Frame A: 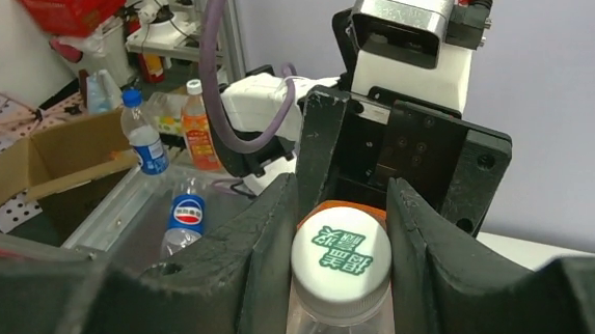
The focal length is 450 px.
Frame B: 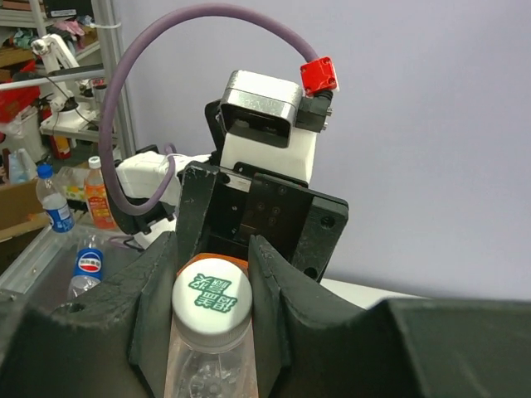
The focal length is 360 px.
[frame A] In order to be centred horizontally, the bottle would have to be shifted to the right.
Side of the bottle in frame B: left.
